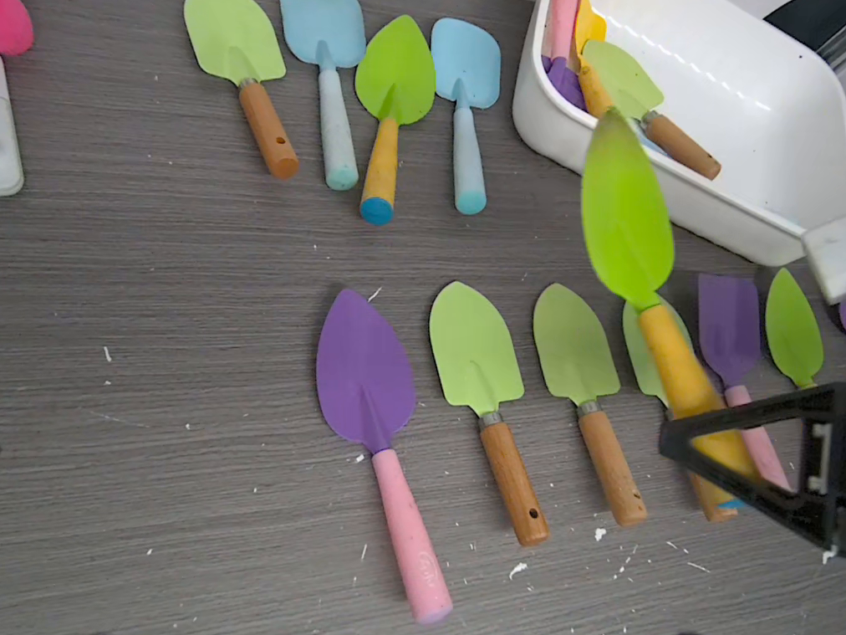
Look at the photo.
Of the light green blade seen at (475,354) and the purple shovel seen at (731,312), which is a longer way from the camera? I'd go with the purple shovel.
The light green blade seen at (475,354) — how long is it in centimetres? I'd guess 10.1 cm.
